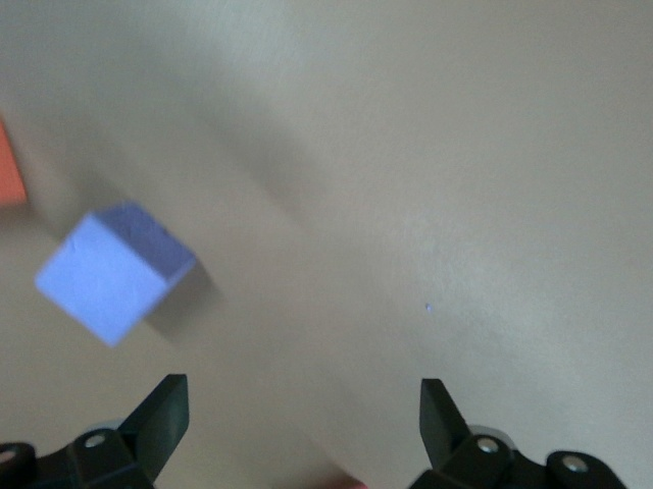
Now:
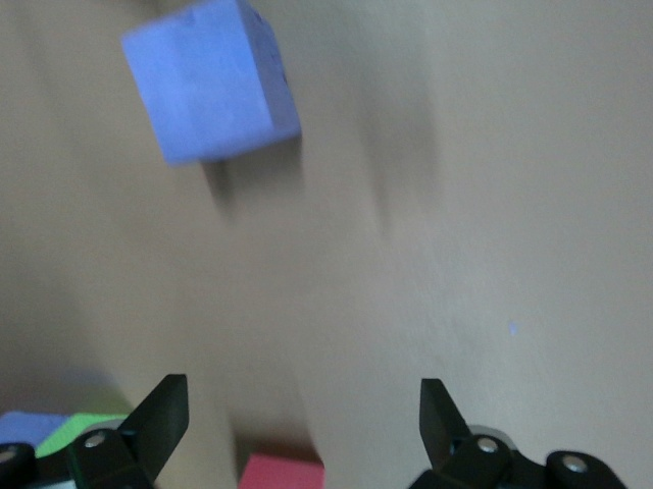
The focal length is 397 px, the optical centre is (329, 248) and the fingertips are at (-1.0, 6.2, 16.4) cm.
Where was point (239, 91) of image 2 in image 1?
[131, 273]
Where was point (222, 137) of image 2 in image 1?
[137, 306]
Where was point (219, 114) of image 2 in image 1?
[127, 294]
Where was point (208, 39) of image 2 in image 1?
[92, 252]
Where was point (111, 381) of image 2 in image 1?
out of view
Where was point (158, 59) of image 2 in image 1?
[66, 283]
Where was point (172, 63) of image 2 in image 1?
[77, 280]
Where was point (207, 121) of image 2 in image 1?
[122, 303]
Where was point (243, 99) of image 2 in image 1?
[136, 276]
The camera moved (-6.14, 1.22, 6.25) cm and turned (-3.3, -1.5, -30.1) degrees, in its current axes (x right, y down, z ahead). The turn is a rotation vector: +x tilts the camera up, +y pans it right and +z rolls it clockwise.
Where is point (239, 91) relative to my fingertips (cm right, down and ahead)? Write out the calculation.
Same point in image 1: (131, 273)
Lens distortion: small
Without the rotation = (131, 273) rotated by (3.3, 1.5, 30.1) degrees = (162, 152)
Shift in x = 162 − 239 = -77 px
Pixels from centre = 162 − 329 = -167 px
Depth = (focal length × move right − pixels from centre × move ahead) ÷ shift = (397 × (-6.14) − (-167) × 6.25) ÷ (-77) = (-2437.58 − (-1043.75)) ÷ (-77) = -1393.83 ÷ (-77) = 18.1 cm
Right of the camera = (x − centre x) × depth ÷ focal length = (239 − 329) × 18.1 ÷ 397 = -4.1 cm
Down from the camera = (y − centre y) × depth ÷ focal length = (91 − 248) × 18.1 ÷ 397 = -7.2 cm
From the fingertips = (right, down, depth) − fingertips = (-4.1, -7.2, 18.1) − (-1.0, 6.2, 16.4) = (-3.1, -13.4, 1.7) cm
Would the fingertips close on that exact spot? no
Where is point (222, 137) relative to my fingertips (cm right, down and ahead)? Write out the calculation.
Same point in image 1: (137, 306)
Lens distortion: small
Without the rotation = (137, 306) rotated by (3.3, 1.5, 30.1) degrees = (152, 183)
Shift in x = 152 − 222 = -70 px
Pixels from centre = 152 − 329 = -177 px
Depth = (focal length × move right − pixels from centre × move ahead) ÷ shift = (397 × (-6.14) − (-177) × 6.25) ÷ (-70) = (-2437.58 − (-1106.25)) ÷ (-70) = -1331.33 ÷ (-70) = 19.0 cm
Right of the camera = (x − centre x) × depth ÷ focal length = (222 − 329) × 19.0 ÷ 397 = -5.1 cm
Down from the camera = (y − centre y) × depth ÷ focal length = (137 − 248) × 19.0 ÷ 397 = -5.3 cm
From the fingertips = (right, down, depth) − fingertips = (-5.1, -5.3, 19.0) − (-1.0, 6.2, 16.4) = (-4.1, -11.5, 2.6) cm
Would the fingertips close on that exact spot? no
